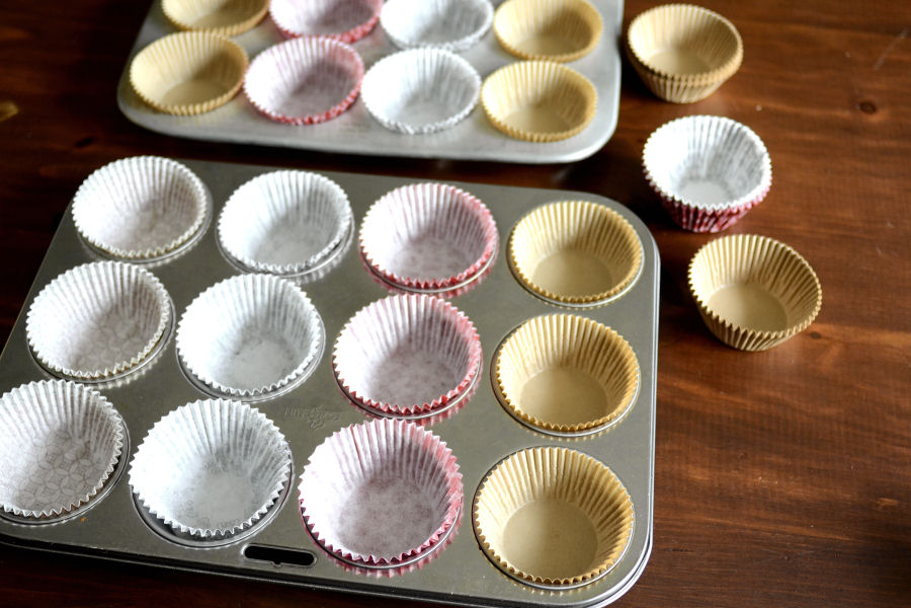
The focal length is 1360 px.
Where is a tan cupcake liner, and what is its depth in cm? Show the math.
Pixel: (755, 291)
Endpoints: (689, 268), (817, 313)
Size in pixels = sqrt((817 - 689)^2 + (313 - 268)^2) = 136 px
True size ≈ 6.4 cm
Depth = focal length * true size / size in pixels = 1360 * 6.4 / 136 = 64.0 cm
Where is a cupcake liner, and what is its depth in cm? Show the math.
Pixel: (380, 491)
Endpoints: (301, 508), (461, 475)
Size in pixels = sqrt((461 - 301)^2 + (508 - 475)^2) = 163 px
True size ≈ 7.0 cm
Depth = focal length * true size / size in pixels = 1360 * 7.0 / 163 = 58.4 cm
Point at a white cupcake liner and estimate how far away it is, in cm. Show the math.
Pixel: (211, 468)
Endpoints: (130, 484), (290, 450)
Size in pixels = sqrt((290 - 130)^2 + (484 - 450)^2) = 164 px
True size ≈ 7.1 cm
Depth = focal length * true size / size in pixels = 1360 * 7.1 / 164 = 58.9 cm
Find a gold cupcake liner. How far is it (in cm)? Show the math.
Pixel: (550, 510)
Endpoints: (475, 506), (631, 528)
Size in pixels = sqrt((631 - 475)^2 + (528 - 506)^2) = 158 px
True size ≈ 6.7 cm
Depth = focal length * true size / size in pixels = 1360 * 6.7 / 158 = 57.7 cm
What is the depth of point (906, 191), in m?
0.687
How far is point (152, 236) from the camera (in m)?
0.678
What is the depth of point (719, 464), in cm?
59.6
